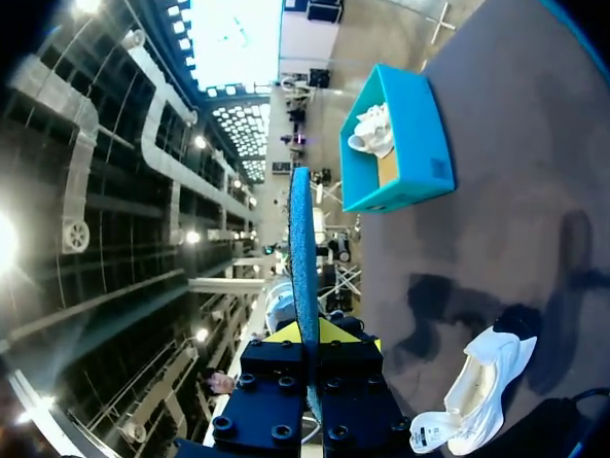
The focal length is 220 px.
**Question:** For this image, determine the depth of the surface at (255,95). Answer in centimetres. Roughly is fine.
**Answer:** 627 cm

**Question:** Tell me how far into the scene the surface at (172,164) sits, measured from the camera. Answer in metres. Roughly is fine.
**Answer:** 4.99 m

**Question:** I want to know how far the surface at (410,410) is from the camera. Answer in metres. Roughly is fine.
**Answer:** 0.40 m

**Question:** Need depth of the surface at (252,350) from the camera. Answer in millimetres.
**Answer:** 78 mm

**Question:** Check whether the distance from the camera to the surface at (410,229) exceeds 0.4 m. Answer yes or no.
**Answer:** yes

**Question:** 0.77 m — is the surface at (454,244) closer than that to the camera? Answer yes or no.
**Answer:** yes

